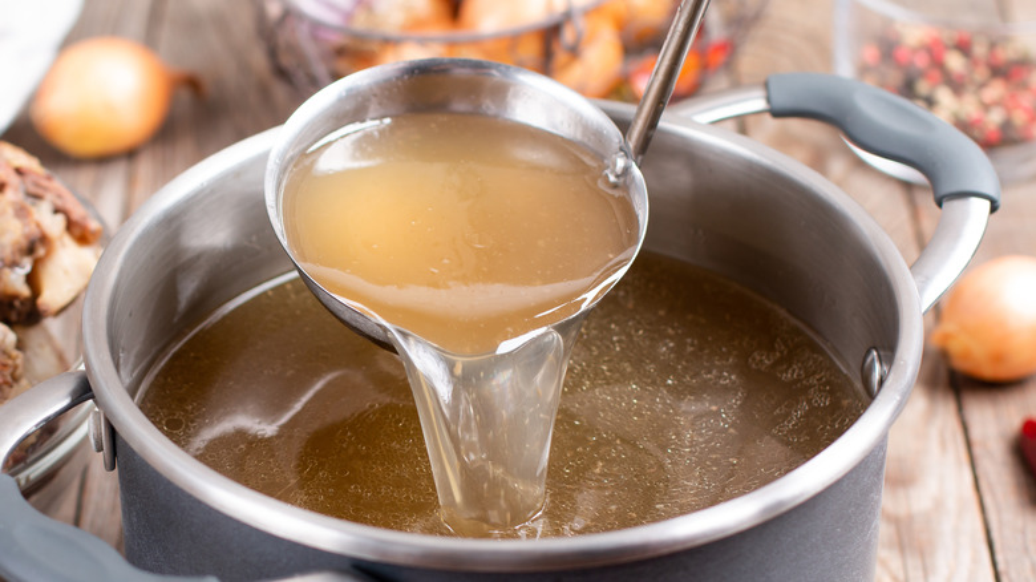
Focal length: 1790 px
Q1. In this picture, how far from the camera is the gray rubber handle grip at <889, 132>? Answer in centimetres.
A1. 52.9 cm

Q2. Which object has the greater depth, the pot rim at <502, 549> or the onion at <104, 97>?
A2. The onion

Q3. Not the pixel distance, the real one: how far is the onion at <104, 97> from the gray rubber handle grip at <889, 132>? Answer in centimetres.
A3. 33.6 cm

